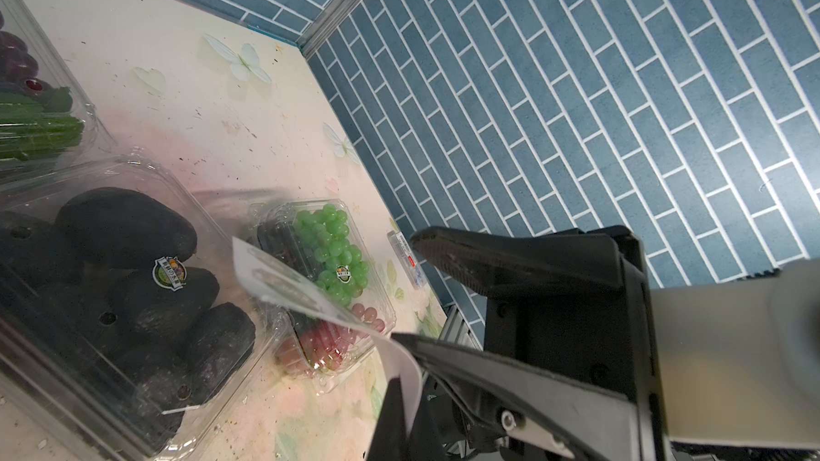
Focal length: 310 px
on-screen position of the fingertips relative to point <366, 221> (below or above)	below
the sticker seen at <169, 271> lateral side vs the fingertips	left
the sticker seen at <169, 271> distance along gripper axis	11 centimetres
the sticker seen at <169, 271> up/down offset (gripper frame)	down by 5 centimetres
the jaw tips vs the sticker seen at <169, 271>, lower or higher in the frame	lower
